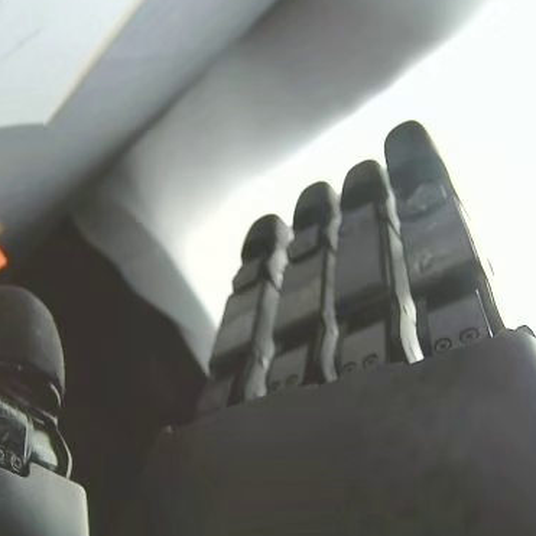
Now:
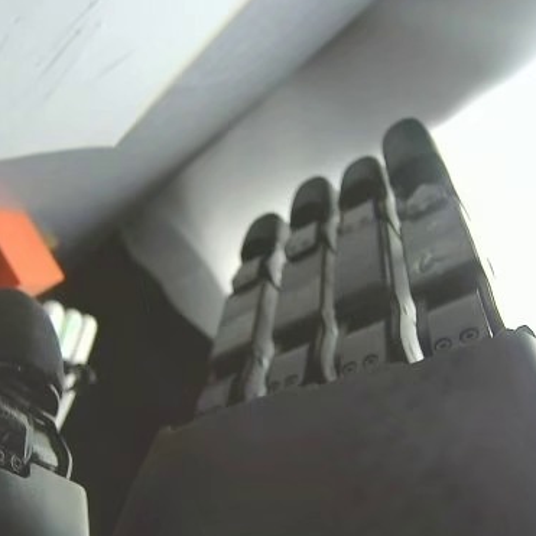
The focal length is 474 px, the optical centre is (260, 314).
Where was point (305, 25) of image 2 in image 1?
out of view
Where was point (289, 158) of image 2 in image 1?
[235, 132]
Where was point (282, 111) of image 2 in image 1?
[225, 85]
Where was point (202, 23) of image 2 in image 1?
out of view
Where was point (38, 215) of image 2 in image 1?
out of view
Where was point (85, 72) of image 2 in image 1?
[0, 45]
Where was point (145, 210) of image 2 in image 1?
[94, 191]
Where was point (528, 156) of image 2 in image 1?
[466, 123]
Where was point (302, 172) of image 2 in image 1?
[249, 147]
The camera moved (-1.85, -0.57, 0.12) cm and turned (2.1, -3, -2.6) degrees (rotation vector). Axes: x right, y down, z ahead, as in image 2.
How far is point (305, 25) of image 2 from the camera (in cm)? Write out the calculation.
In image 1: out of view, so can't triangulate
Depth ≈ 31.4 cm
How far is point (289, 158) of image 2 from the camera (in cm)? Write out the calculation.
In image 1: (235, 132)
Lens distortion: small
Corrected for the turn = (235, 132) rotated by (-2.1, 3, 2.6) degrees = (268, 151)
Disparity in x = 268 - 289 = -21 px
Pixels from centre = 268 - 260 = 8 px
Depth = (focal length * move right - pixels from centre * move ahead) / disparity = (474 * (-1.85) - 8 * 0.12) / (-21) = (-876.9 - 0.96) / (-21) = -877.86 / (-21) = 41.8 cm
